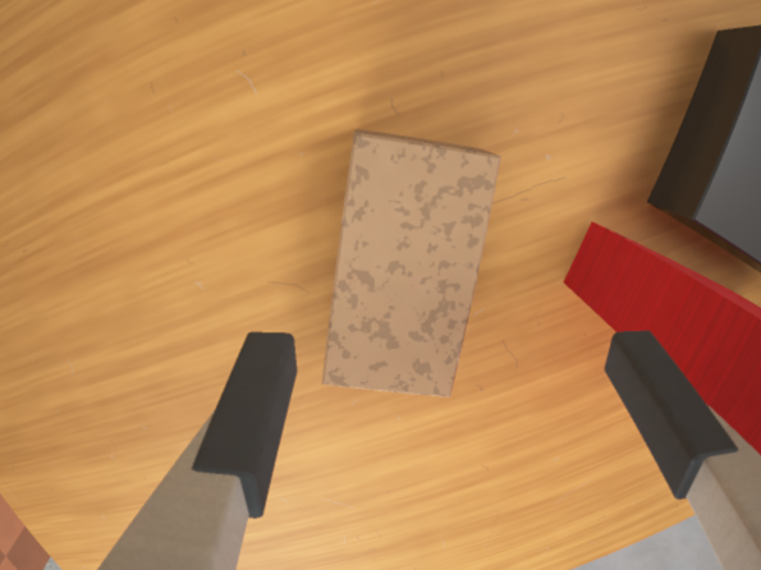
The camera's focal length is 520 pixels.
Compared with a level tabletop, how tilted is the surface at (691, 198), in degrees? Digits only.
90
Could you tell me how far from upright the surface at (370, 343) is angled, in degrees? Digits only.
90
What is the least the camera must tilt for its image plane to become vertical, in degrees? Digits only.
70
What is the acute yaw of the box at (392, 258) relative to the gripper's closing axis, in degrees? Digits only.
82
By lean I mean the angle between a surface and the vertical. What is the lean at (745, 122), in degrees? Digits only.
89
